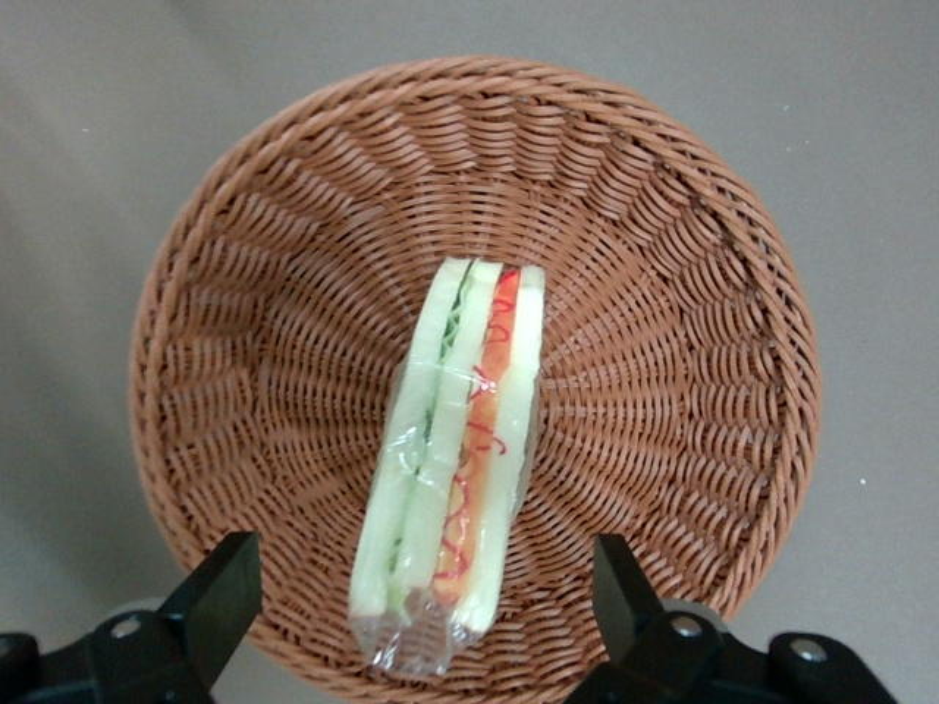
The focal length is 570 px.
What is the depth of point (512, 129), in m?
0.240
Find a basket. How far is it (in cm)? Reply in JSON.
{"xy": [264, 382], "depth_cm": 28.6}
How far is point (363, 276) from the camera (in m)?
0.274
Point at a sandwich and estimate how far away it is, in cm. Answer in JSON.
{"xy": [457, 456], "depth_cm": 19.8}
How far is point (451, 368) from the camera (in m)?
0.217
